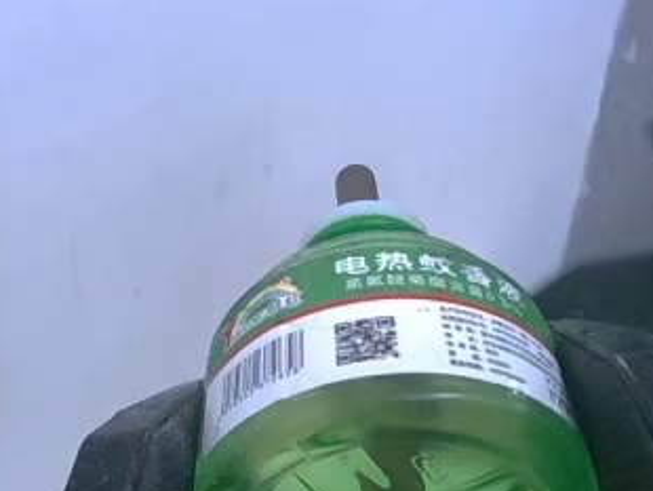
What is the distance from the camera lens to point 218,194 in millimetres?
339

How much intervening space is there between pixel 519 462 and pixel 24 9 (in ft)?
0.679

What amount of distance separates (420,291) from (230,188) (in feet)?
0.862

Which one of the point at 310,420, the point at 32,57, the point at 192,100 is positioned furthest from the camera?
the point at 192,100

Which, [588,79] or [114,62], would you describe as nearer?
[114,62]

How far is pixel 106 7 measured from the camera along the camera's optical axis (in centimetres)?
26.4

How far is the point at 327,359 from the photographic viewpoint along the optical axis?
0.081 m

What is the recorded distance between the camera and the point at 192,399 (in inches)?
3.79

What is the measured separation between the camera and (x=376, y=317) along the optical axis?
0.276 ft

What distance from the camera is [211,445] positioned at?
0.084m

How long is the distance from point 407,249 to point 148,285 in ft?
0.767

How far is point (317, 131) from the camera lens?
1.275ft

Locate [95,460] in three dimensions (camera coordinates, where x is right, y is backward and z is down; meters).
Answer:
(-0.023, -0.082, 0.022)

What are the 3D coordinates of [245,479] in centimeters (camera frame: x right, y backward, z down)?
(-0.8, -8.1, 2.3)

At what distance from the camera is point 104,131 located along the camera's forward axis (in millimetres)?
277

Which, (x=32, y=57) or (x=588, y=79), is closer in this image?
(x=32, y=57)

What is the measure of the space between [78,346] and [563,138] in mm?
510

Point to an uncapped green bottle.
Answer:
(384, 458)
